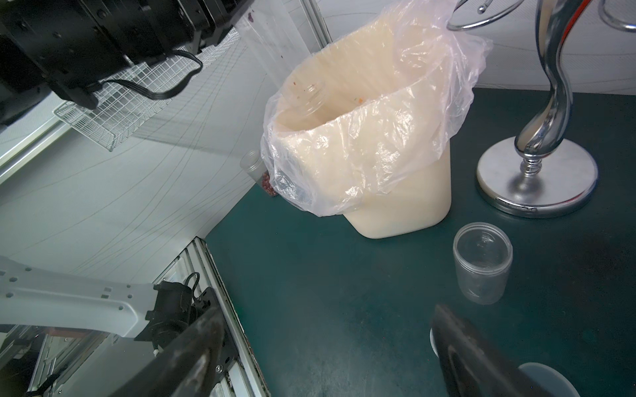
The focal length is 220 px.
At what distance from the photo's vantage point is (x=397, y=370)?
11.96 inches

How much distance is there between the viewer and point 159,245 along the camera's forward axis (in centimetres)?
64.3

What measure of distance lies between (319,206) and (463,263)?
0.559ft

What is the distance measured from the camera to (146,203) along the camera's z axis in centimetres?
58.5

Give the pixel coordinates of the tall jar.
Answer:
(282, 55)

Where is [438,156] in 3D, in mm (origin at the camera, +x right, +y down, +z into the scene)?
(116, -35, 231)

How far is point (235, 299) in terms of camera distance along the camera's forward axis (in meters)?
0.493

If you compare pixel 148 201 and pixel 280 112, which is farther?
pixel 148 201

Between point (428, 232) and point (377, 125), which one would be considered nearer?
point (377, 125)

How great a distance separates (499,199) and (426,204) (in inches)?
4.88

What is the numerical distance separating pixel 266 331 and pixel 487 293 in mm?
366

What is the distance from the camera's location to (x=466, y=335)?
3.08 inches

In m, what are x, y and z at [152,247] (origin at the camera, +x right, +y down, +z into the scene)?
(-0.495, 0.146, 0.633)

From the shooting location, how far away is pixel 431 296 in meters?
0.335

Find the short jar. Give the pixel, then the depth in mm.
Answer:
(482, 265), 244 mm

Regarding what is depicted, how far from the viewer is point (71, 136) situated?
46.7 cm

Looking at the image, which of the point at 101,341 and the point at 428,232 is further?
the point at 101,341

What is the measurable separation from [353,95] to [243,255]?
1.437ft

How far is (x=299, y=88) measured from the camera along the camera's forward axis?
14.37 inches
